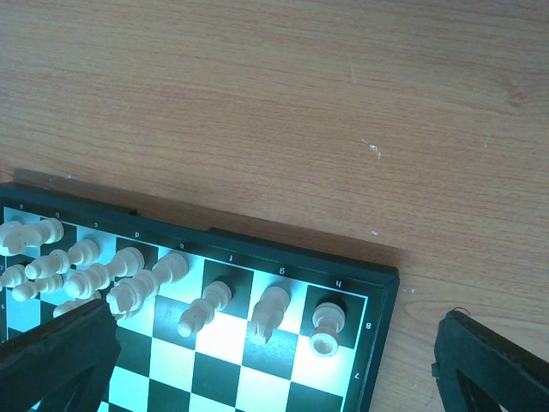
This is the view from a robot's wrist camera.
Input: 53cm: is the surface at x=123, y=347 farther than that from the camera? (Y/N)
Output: N.
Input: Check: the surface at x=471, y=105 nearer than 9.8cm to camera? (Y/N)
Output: N.
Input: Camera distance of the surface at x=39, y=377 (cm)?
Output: Estimated at 6.5cm.
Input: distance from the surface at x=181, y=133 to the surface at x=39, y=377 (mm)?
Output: My estimate is 165mm.
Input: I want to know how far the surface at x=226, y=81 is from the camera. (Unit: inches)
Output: The depth is 7.7in.
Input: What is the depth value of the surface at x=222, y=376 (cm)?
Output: Roughly 21.1cm from the viewpoint.
